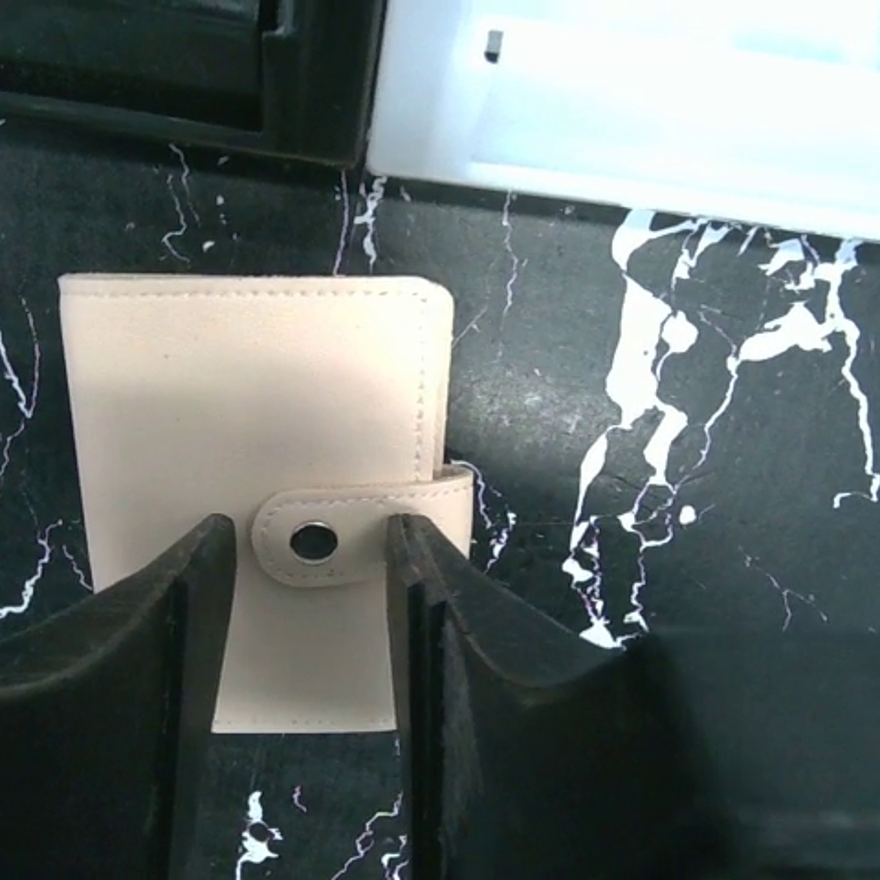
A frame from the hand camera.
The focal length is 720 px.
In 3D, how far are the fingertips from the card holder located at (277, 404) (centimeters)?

3 centimeters

